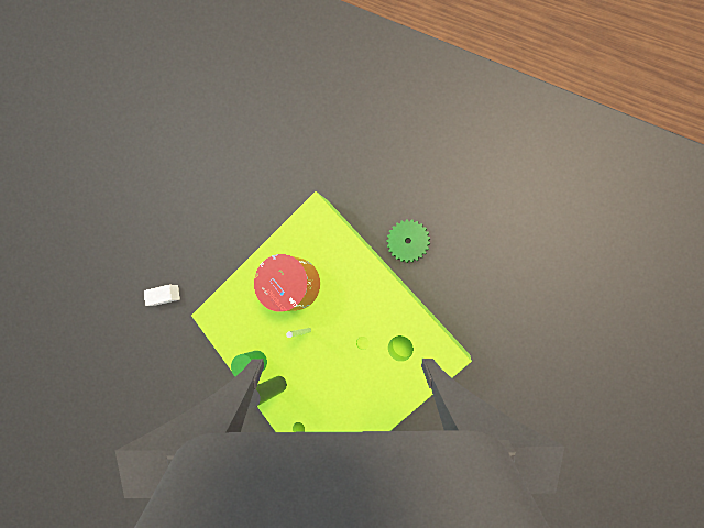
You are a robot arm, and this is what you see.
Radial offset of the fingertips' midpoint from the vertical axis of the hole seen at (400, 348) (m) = 0.014
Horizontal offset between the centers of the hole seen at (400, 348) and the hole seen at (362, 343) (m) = 0.033
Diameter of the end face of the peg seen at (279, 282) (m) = 0.048
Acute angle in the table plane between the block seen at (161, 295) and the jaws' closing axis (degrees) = 11
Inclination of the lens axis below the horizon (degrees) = 74
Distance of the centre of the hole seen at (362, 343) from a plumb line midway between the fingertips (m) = 0.029
